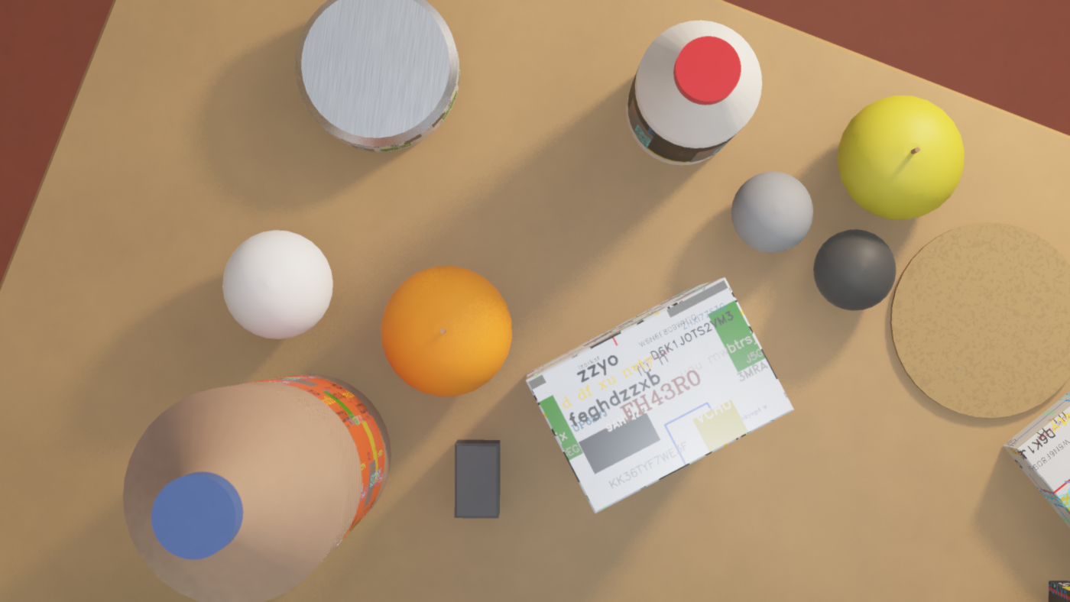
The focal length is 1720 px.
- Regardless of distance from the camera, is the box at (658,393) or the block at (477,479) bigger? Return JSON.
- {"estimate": "box"}
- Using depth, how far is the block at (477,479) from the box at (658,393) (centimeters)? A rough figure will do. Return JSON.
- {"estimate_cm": 17}
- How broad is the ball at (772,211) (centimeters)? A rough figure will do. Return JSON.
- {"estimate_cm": 4}
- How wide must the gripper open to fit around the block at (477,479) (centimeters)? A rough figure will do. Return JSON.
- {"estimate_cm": 2}
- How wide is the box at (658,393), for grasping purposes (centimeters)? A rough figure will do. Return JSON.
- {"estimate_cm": 7}
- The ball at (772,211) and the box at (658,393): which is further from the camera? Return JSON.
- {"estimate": "ball"}
